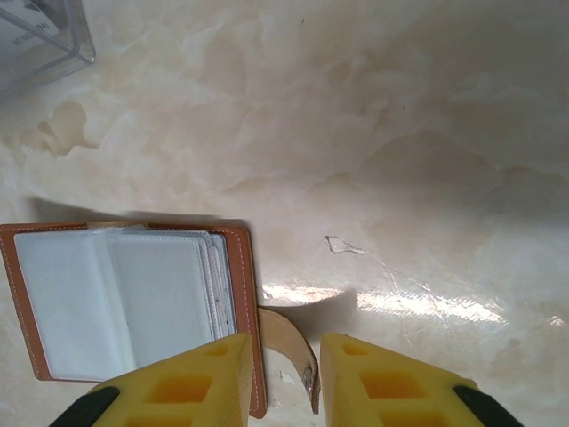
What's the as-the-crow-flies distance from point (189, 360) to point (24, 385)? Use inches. Just about 12 in.
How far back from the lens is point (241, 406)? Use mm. It's roughly 74 mm from the lens.
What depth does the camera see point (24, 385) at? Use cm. Approximately 28 cm.
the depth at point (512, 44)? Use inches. 4 in.
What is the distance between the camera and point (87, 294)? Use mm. The depth is 192 mm.
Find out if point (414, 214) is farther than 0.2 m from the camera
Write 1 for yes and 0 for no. 0
